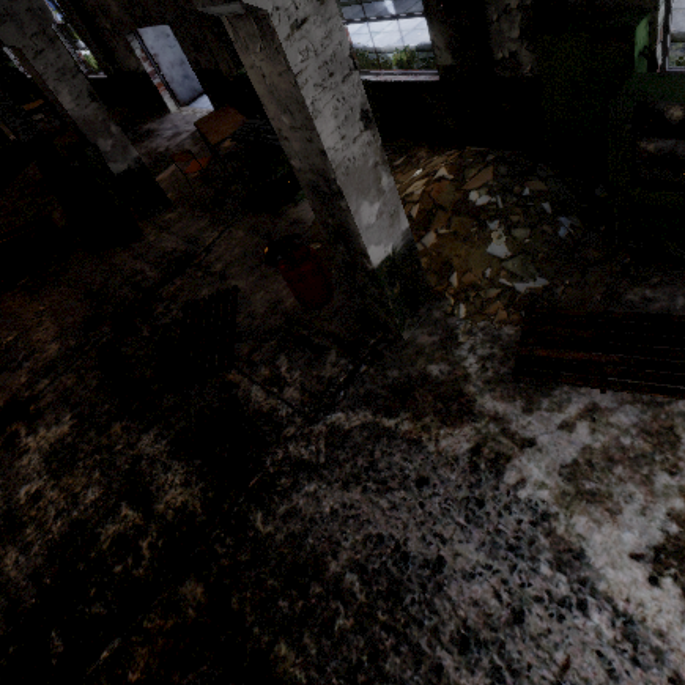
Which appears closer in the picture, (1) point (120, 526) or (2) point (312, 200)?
(2) point (312, 200)

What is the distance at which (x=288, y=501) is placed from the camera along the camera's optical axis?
180 inches

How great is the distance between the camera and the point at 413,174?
21.8 feet

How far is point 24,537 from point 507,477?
4781mm

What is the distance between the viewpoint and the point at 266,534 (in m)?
4.45

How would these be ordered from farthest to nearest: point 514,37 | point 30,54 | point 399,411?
point 30,54 > point 514,37 > point 399,411

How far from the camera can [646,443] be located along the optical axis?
153 inches

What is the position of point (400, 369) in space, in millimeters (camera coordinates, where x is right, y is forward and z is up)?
(564, 5025, -229)

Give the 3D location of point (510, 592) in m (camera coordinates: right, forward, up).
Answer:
(1.11, 3.61, -1.62)

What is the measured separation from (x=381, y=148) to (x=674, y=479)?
318 cm

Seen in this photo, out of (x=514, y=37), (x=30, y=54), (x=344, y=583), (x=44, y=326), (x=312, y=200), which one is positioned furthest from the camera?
(x=44, y=326)

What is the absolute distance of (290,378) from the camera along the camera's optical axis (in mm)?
5433

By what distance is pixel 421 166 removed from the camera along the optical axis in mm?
6685

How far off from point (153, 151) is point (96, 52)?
4105 millimetres

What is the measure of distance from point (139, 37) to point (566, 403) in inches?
502

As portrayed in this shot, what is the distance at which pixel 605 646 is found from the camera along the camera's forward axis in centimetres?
329

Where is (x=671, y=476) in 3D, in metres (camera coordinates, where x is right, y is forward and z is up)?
(2.26, 3.70, -0.89)

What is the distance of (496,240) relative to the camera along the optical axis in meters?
5.18

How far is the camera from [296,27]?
3020 mm

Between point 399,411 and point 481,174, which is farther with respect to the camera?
point 481,174

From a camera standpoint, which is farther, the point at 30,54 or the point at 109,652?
the point at 30,54

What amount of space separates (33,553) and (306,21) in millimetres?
5437

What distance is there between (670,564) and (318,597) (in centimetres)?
235
